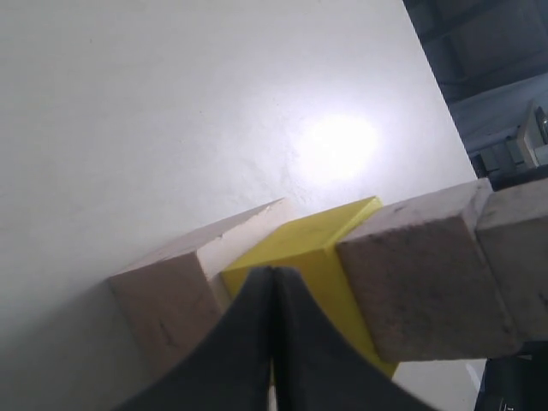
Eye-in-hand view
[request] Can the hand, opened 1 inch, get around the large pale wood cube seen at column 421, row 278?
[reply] nope
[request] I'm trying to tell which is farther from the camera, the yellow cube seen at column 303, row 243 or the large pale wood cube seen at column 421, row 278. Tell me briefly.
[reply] The yellow cube, by depth.
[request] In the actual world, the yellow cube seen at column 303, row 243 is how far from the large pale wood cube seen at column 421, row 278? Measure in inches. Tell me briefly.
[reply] 2.0 inches or so.
